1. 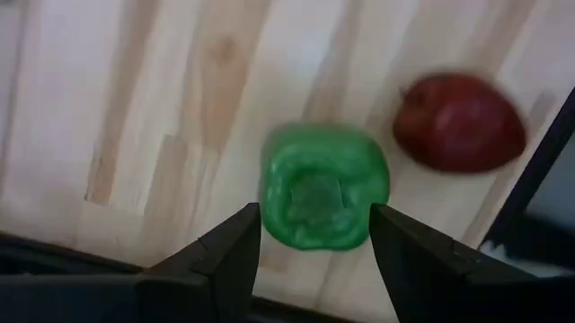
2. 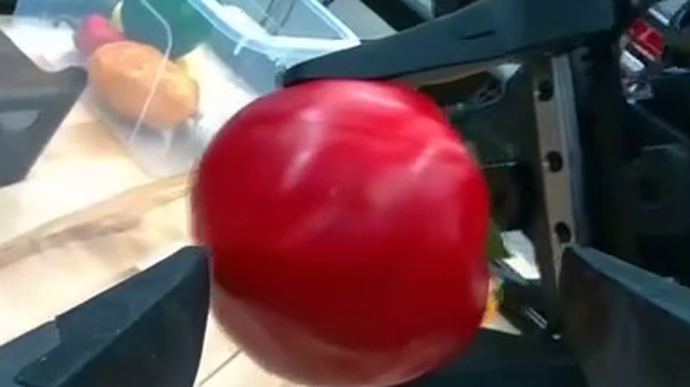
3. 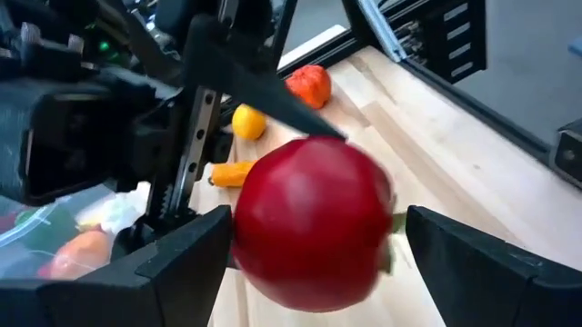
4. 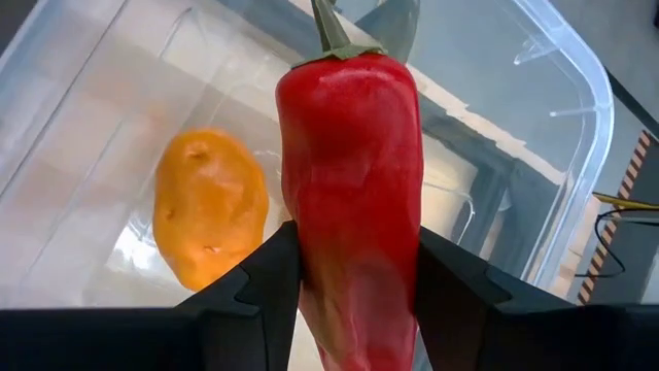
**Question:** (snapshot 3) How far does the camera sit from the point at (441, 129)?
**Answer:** 0.350m

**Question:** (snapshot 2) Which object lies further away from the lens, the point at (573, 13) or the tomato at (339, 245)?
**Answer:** the point at (573, 13)

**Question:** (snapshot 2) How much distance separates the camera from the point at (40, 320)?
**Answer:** 0.311m

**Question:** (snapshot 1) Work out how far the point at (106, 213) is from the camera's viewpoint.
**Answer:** 0.221m

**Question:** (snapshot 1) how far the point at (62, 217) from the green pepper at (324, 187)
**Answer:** 0.206m

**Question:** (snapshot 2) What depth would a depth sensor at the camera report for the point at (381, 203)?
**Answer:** 0.101m

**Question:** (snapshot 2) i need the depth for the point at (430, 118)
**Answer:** 0.112m

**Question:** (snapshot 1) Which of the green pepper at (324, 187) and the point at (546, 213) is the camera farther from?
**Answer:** the point at (546, 213)

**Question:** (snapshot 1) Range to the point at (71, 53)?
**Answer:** 0.187m

